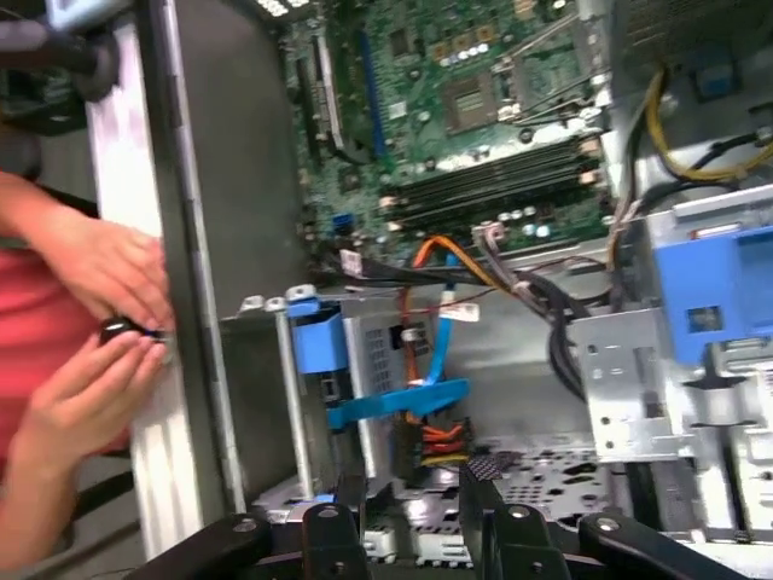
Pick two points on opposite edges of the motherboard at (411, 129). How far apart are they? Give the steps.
Actual span: about 24.8 cm
Endpoints: (297, 133), (597, 123)
Span in the image = sqrt((597 - 297)^2 + (133 - 123)^2) = 300 px
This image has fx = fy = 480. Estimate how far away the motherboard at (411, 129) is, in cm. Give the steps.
Distance from the camera = focal length * actual span / span in the image = 480 * 24.8 / 300 = 39.7 cm
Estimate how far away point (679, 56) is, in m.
0.290
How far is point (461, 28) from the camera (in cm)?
36.8
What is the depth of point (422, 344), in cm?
33.3
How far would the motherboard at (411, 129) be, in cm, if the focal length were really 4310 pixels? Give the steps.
Distance from the camera = focal length * actual span / span in the image = 4310 * 24.8 / 300 = 356.3 cm
